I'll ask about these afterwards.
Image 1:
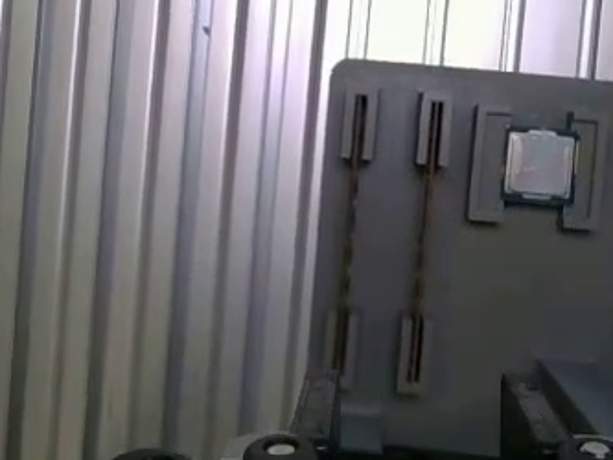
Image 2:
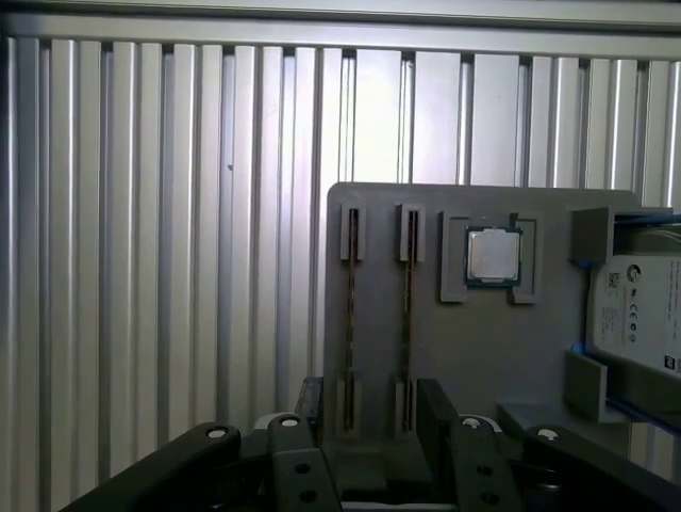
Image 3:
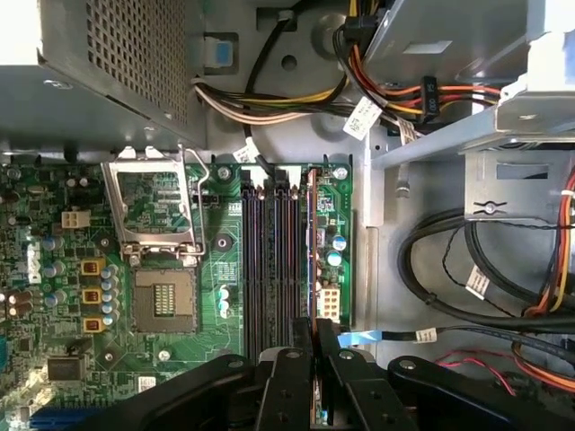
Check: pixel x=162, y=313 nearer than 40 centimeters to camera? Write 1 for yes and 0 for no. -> 1
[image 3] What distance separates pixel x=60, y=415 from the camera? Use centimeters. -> 22.5 centimeters
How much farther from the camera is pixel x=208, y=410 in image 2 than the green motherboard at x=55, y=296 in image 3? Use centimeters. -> 6.0 centimeters
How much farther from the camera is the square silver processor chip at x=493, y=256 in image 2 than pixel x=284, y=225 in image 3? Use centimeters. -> 4.5 centimeters
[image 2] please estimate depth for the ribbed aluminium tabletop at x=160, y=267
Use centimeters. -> 27.8 centimeters
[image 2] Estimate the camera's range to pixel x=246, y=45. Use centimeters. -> 27.5 centimeters
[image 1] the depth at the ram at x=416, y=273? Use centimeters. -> 36.4 centimeters
